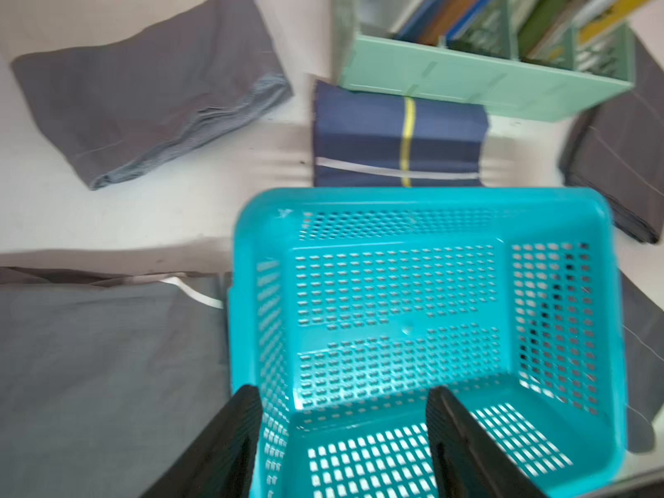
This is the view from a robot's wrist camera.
(1) What depth would a depth sensor at the camera report for the surface at (11, 87)? Reply in plain English.
Solution: Around 25.2 cm.
(2) How far does the surface at (27, 269) lie from the point of view of this shot? Reply in plain English.
Solution: It's 25.2 cm away.
(3) Work out whether the surface at (552, 307) or the surface at (200, 478) is the more distant one. Reply in plain English.
Solution: It would be the surface at (552, 307).
(4) How much distance separates the camera from the surface at (372, 450)? Reply in plain English.
Solution: Estimated at 28.0 cm.
